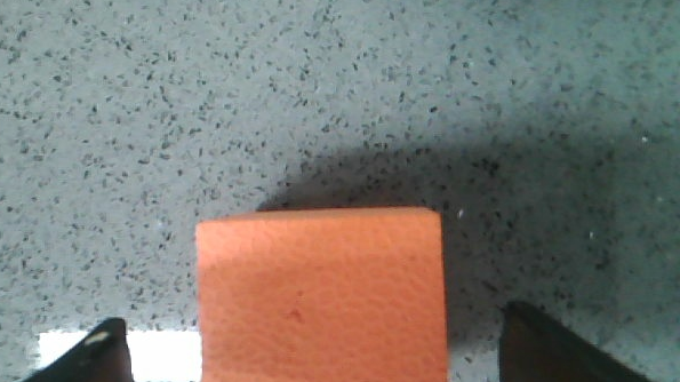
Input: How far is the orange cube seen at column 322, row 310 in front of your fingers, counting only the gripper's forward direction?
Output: 1.4 cm
